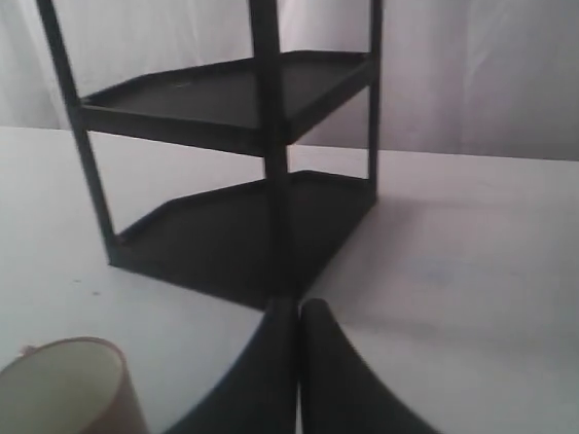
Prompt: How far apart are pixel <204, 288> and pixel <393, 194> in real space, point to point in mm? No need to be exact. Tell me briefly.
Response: The straight-line distance between pixel <204, 288> and pixel <393, 194> is 280 millimeters.

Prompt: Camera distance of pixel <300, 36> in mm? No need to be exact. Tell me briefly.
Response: Measured from the camera, pixel <300, 36> is 824 millimeters away.

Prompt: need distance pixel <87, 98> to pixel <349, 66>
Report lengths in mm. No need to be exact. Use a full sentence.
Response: In the real scene, pixel <87, 98> and pixel <349, 66> are separated by 264 millimeters, point to point.

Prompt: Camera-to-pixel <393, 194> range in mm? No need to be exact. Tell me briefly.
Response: From the lens, pixel <393, 194> is about 652 millimeters away.

